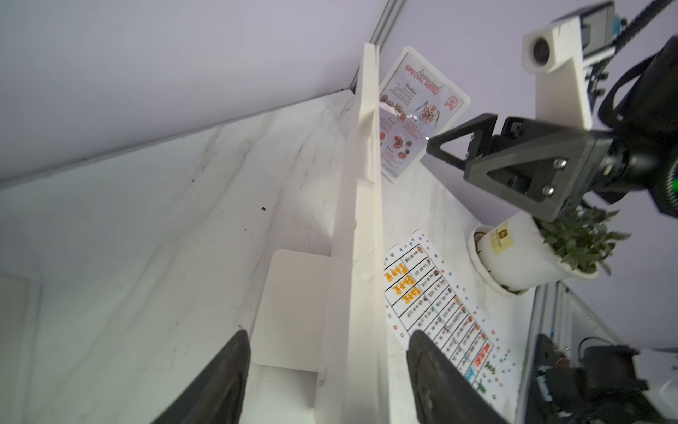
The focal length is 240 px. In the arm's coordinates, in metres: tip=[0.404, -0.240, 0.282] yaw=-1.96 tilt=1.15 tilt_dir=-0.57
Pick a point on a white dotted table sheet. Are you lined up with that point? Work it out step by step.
White dotted table sheet: at (427, 304)
Going straight down, the gripper lands at: (334, 343)
Offset right in the picture: about 0.289 m
Offset up in the picture: about 0.117 m
Picture right, in the arm's axes = (cos(yaw), sin(yaw)) = (cos(-1.96), sin(-1.96)) = (-0.379, -0.925)
Picture up, in the arm's axes = (-sin(yaw), cos(yaw)) = (0.925, -0.379)
Move = offset right * picture right + offset up * picture up = 0.289 * (-0.379, -0.925) + 0.117 * (0.925, -0.379) = (-0.001, -0.312) m
Target = tip + move = (0.404, -0.240) + (-0.001, -0.312) = (0.403, -0.552) m
Length of the move = sqrt((-0.001)^2 + (-0.312)^2) = 0.312 m
Lined up (within 0.02 m)? 0.312 >= 0.02, so no
